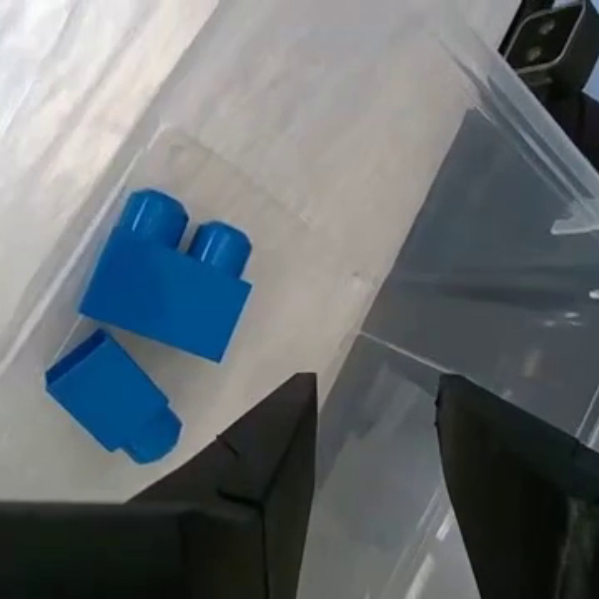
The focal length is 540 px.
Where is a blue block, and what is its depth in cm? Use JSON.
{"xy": [108, 393], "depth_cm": 22.0}
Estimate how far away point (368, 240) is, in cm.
30.7
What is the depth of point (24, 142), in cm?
22.5
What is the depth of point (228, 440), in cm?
7.5
